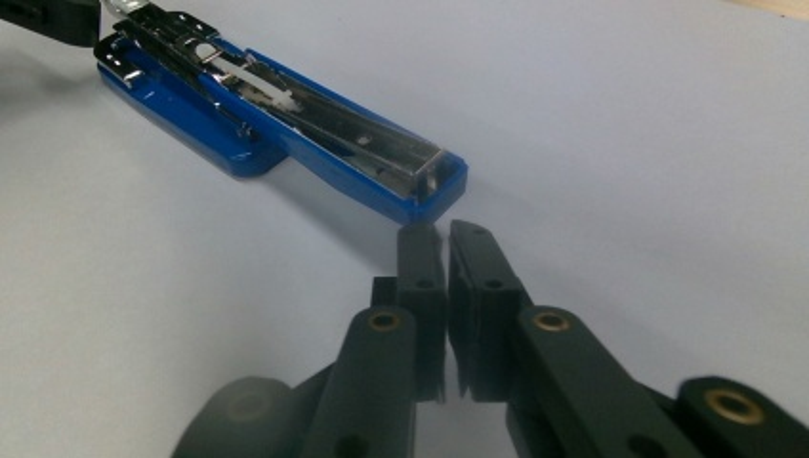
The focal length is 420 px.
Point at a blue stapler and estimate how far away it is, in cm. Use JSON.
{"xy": [254, 115], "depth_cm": 15.0}
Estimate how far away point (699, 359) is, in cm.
12.0
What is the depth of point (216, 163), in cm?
17.5
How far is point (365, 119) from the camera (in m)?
0.134
